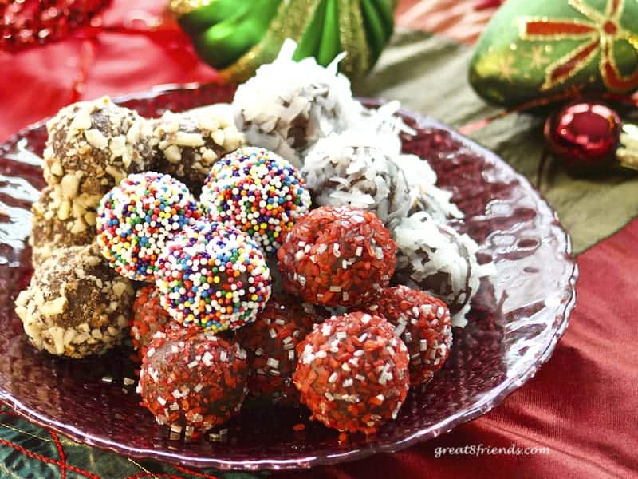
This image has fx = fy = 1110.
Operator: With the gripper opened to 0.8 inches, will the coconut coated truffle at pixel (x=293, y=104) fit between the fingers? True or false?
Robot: False.
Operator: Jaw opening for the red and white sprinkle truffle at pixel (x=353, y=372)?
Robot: About 1.1 inches.
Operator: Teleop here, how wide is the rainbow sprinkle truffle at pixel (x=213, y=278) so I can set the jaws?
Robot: About 1.1 inches.
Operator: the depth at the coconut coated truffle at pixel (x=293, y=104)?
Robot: About 12.3 inches.
